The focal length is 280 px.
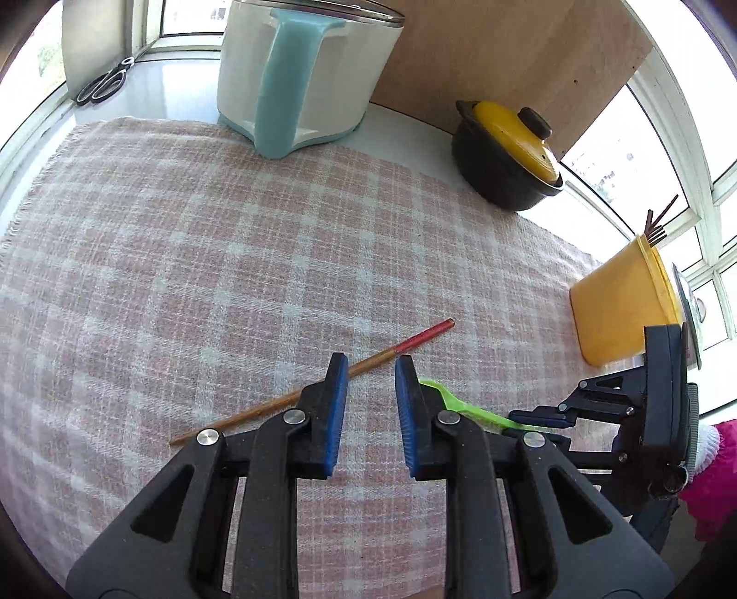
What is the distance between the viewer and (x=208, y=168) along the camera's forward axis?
204 millimetres

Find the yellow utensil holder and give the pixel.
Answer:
(622, 304)

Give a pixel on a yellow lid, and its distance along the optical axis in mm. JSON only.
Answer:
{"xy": [511, 132], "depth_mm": 259}

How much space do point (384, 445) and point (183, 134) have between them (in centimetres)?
32.9

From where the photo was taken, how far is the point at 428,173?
0.31 meters

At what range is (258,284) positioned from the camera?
18.3 centimetres

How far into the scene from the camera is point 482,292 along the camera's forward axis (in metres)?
0.26

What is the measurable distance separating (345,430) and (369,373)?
0.04m

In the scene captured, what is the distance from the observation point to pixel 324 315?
191mm

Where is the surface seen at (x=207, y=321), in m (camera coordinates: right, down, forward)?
(-0.103, 0.019, 0.160)

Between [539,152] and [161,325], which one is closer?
[161,325]

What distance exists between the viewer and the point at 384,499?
0.496 feet

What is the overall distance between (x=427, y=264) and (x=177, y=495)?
9.22 inches

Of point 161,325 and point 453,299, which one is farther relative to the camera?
point 453,299

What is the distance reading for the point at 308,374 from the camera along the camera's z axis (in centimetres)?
17.1

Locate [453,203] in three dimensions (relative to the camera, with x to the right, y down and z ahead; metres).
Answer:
(0.093, -0.097, 0.296)

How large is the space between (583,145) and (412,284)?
0.62 m

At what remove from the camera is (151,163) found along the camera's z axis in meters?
0.18

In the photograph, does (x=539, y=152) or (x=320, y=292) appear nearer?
(x=320, y=292)
